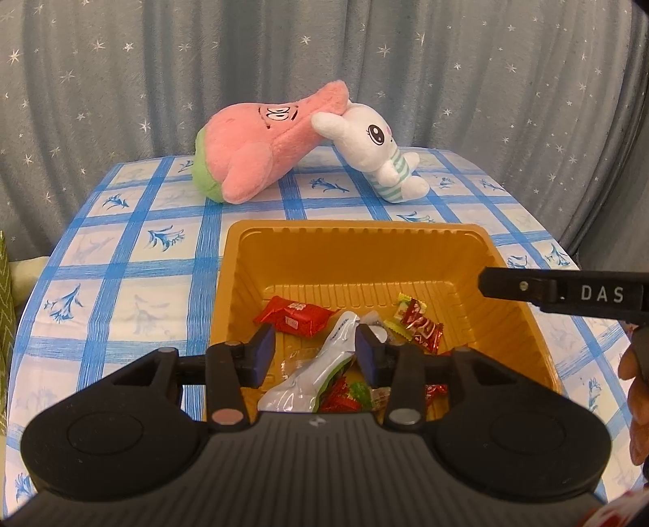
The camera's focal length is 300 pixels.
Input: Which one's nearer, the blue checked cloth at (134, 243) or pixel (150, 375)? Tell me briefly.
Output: Should be pixel (150, 375).
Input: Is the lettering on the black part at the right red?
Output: No, the lettering is white.
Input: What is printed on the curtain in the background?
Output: Small white stars
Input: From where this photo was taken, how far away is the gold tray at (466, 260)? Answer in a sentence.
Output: The gold tray at (466, 260) sits about 305 mm away.
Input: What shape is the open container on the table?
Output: It is a rectangle with rounded corners.
